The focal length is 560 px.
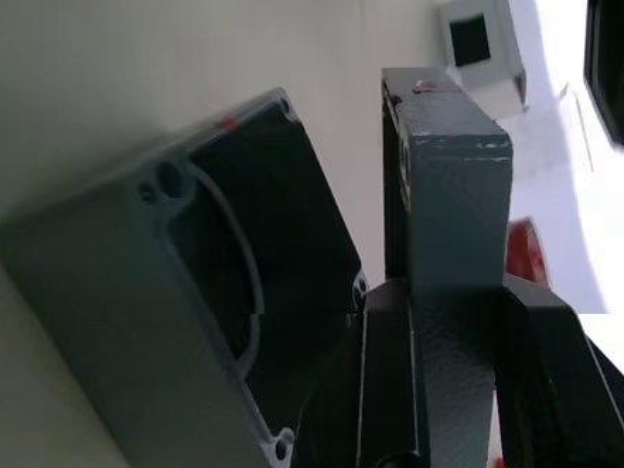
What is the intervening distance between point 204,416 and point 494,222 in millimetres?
76

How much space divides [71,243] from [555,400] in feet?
0.302

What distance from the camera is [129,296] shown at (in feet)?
0.375

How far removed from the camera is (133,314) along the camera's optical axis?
0.381 feet

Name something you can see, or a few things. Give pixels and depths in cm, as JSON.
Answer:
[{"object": "open box", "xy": [186, 331], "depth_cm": 11.3}]

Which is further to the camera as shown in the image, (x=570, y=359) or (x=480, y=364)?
(x=480, y=364)

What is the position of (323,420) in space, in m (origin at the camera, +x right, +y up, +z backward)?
(0.001, -0.022, -0.064)

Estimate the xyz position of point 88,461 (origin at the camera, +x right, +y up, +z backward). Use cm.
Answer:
(-5.1, -5.2, -12.8)

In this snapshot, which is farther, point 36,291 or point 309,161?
point 309,161

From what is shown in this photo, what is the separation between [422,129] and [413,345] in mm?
34

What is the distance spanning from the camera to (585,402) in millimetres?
61

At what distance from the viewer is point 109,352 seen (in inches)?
4.85

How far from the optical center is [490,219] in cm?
8.4

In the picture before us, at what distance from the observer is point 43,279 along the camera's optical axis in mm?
119

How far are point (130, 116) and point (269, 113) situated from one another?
39mm

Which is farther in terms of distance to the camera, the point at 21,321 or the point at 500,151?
the point at 21,321

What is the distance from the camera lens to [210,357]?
114 millimetres

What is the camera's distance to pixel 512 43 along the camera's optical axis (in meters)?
0.581
